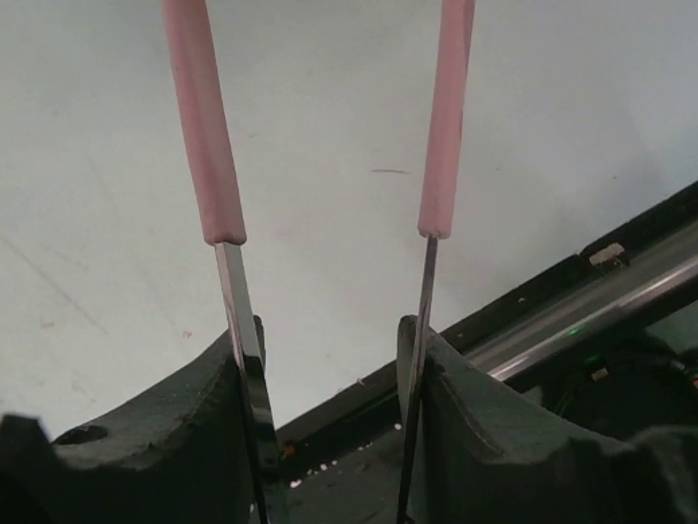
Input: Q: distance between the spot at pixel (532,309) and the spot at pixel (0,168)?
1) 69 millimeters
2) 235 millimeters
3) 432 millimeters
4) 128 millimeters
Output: 2
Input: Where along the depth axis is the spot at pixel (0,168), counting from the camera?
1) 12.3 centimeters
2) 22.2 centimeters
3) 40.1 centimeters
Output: 2
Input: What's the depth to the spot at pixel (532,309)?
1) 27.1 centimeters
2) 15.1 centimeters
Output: 1
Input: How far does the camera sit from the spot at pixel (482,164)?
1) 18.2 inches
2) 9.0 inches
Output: 2
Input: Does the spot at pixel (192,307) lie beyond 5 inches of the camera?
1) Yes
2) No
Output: 1
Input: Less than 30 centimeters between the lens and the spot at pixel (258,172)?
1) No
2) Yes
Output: 2
